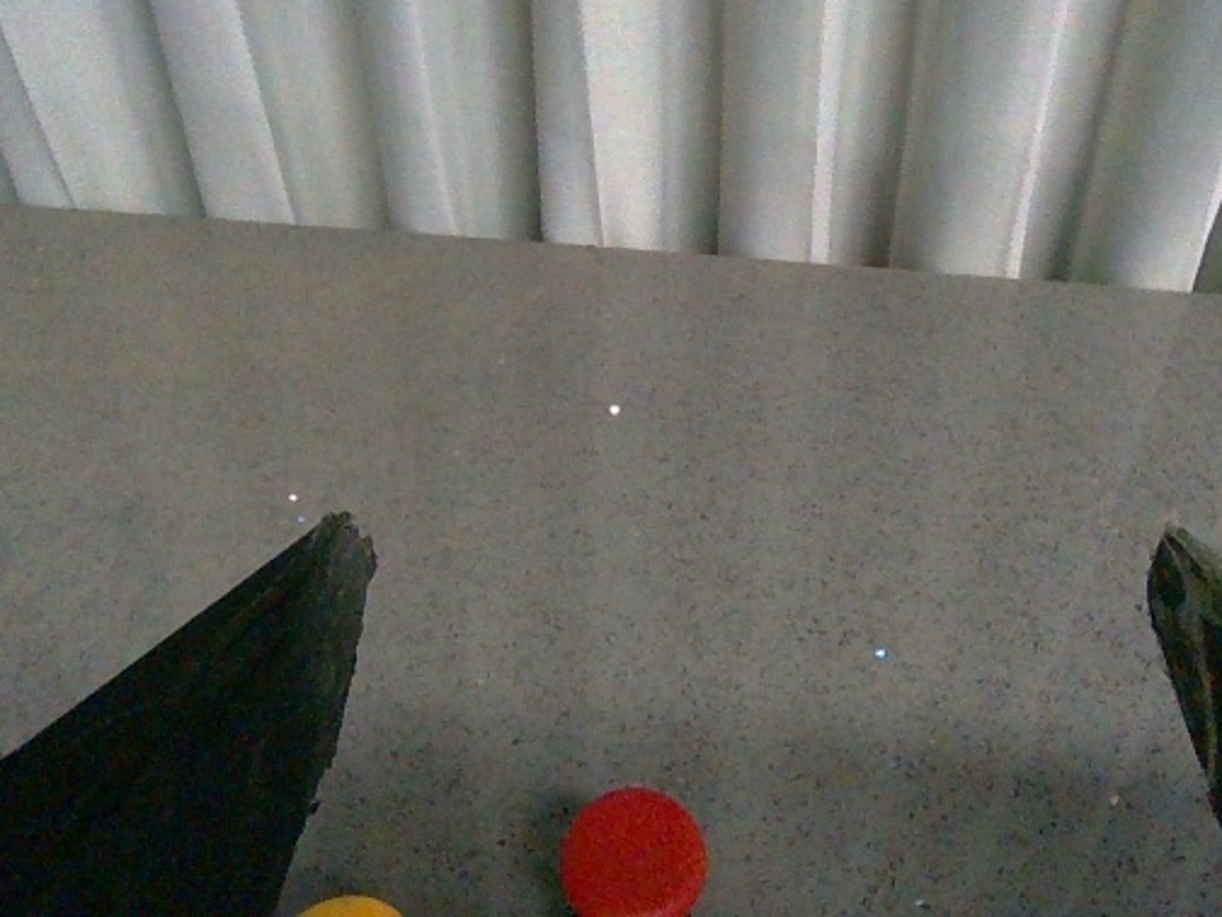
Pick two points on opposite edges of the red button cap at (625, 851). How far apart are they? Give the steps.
Actual size ~ 3.8 cm
Edges: (561, 851), (706, 851)
Apparent size = 706 - 561 = 145 px
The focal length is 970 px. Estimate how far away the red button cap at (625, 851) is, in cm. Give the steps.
Depth = focal length * actual size / apparent size = 970 * 3.8 / 145 = 25.4 cm
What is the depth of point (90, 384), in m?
0.569
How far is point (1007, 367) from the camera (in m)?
0.580
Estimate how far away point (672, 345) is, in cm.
60.8
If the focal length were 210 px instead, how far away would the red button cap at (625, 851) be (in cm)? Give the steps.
Depth = focal length * actual size / apparent size = 210 * 3.8 / 145 = 5.5 cm
